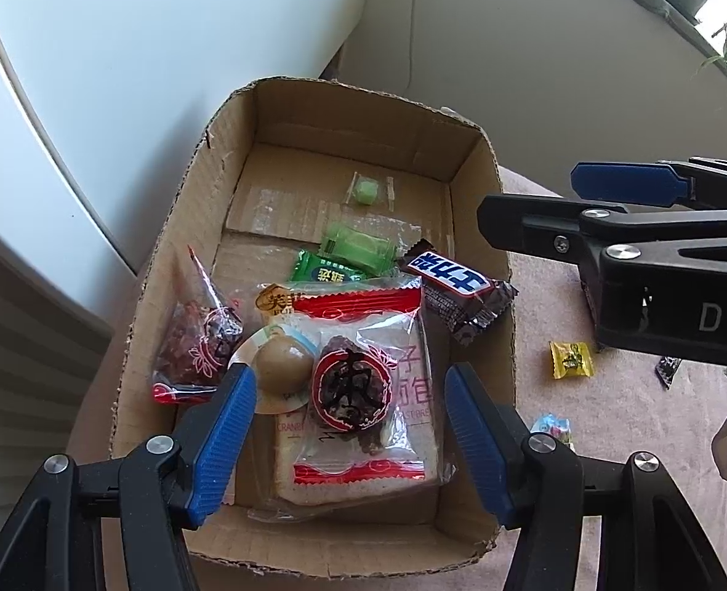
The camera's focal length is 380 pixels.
(1) Which of the two, the cardboard box at pixel (174, 257) or the surface at (401, 265), is further from the camera?
(1) the surface at (401, 265) (2) the cardboard box at pixel (174, 257)
Solution: 1
(2) Let me know whether the bread packet at pixel (365, 479) is farther from the camera than 8 inches.
(1) Yes (2) No
Solution: 2
(3) What is the distance between the camera and the surface at (220, 37)?
(1) 4.7 inches (2) 7.4 inches
Solution: 2
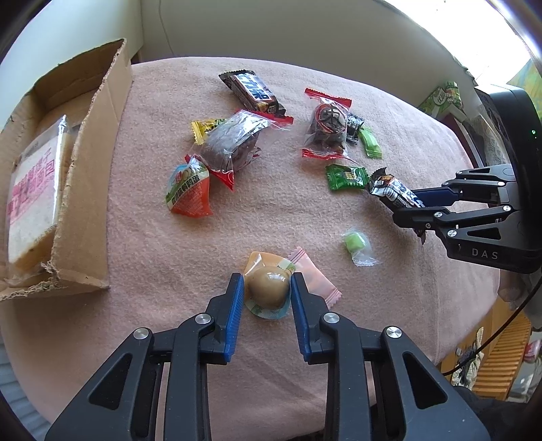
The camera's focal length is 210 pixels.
(4) Which of the two, the surface at (407, 297) or the vacuum-packed brown egg at pixel (268, 287), is further from the camera?
(1) the surface at (407, 297) (2) the vacuum-packed brown egg at pixel (268, 287)
Solution: 1
(5) Let me know whether the orange egg packet at pixel (188, 190) is farther from the camera than 9 inches.
(1) No (2) Yes
Solution: 1
(6) What is the distance between the camera and the surface at (147, 132)?
(1) 4.2 inches (2) 12.4 inches (3) 6.0 inches (4) 8.6 inches
Solution: 3
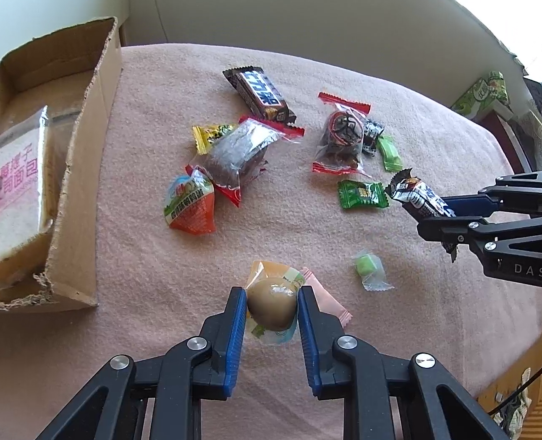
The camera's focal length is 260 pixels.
(7) Which of the two, the pink fleece-covered table at pixel (151, 264) or the torn cardboard box at pixel (79, 151), is further from the camera?
(1) the pink fleece-covered table (2) the torn cardboard box
Solution: 1
(8) Let me know whether the surface at (254, 329) is farther from the camera than 3 inches.
(1) No (2) Yes
Solution: 2
(9) What is the distance between the camera and the surface at (106, 341)?
(1) 4.7 inches (2) 7.3 inches
Solution: 1
